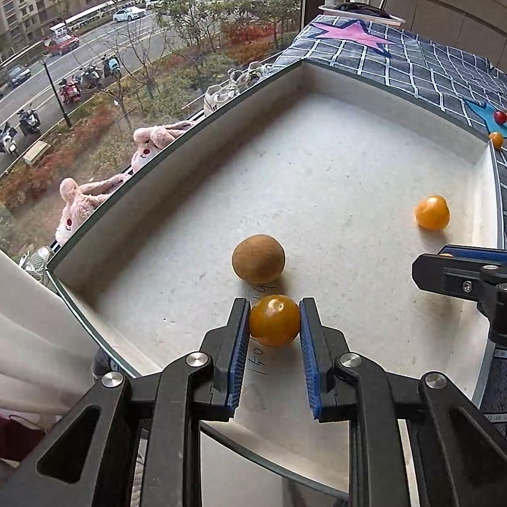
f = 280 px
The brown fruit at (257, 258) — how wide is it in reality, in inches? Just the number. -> 1.0
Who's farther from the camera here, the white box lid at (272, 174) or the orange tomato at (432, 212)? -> white box lid
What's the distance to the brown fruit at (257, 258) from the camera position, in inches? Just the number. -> 5.0
